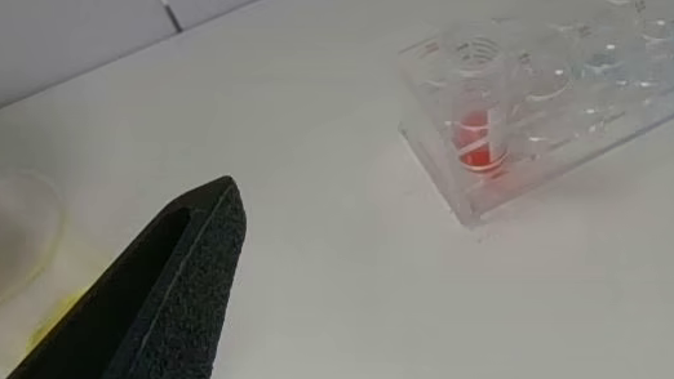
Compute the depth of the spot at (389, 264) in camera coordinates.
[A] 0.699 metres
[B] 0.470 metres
[B] 0.470 metres
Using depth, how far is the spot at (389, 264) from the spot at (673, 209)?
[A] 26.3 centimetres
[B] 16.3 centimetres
[B] 16.3 centimetres
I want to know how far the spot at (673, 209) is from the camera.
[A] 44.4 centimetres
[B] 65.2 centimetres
[A] 44.4 centimetres
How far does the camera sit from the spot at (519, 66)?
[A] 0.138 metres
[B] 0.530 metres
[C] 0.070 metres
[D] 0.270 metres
[B] 0.530 metres
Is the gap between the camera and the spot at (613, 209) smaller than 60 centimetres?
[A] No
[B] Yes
[B] Yes
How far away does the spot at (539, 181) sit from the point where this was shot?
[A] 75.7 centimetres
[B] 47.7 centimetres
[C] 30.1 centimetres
[B] 47.7 centimetres
